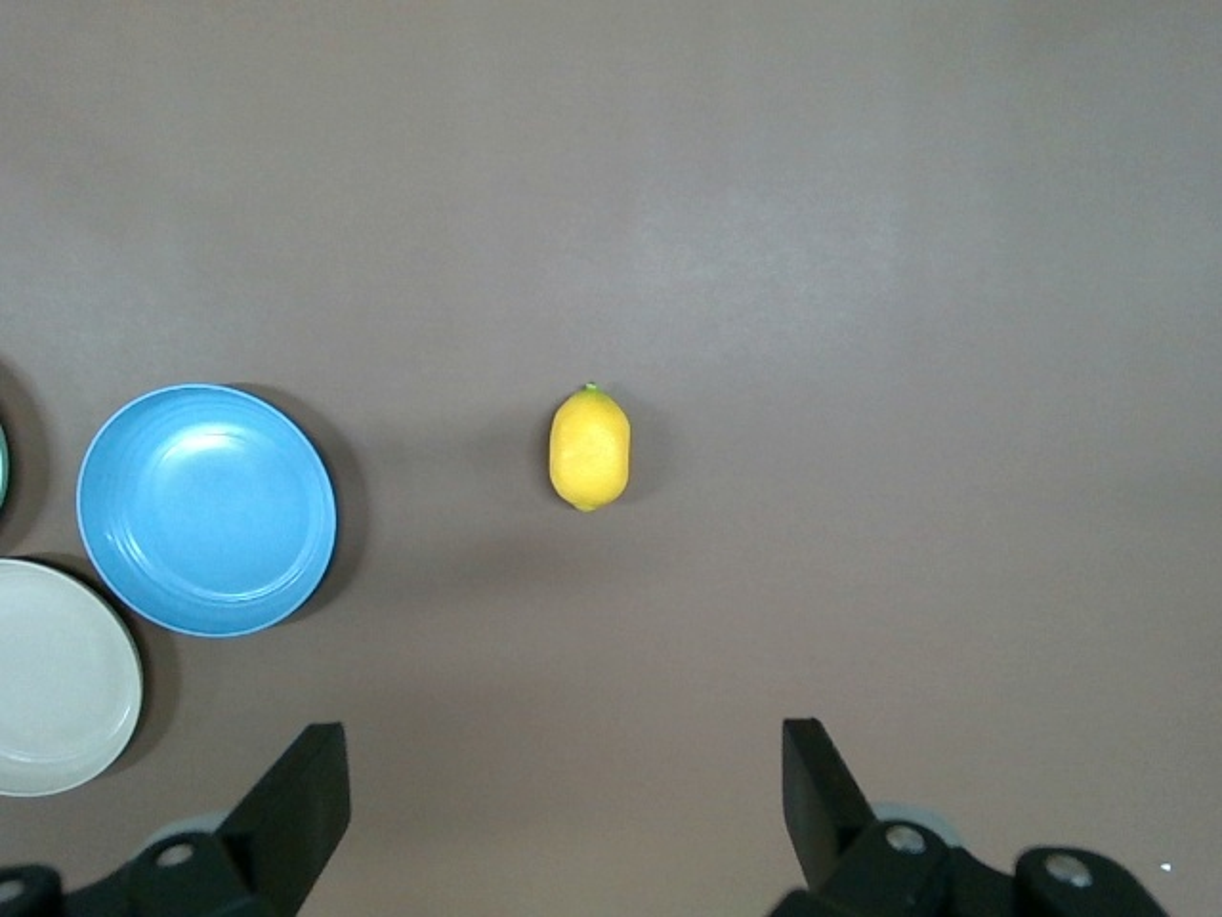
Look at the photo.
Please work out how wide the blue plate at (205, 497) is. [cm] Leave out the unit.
19.6

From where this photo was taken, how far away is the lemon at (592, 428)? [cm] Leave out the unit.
50.4

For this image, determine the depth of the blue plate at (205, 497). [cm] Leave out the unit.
57.2

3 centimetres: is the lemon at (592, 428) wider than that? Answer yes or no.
Yes.

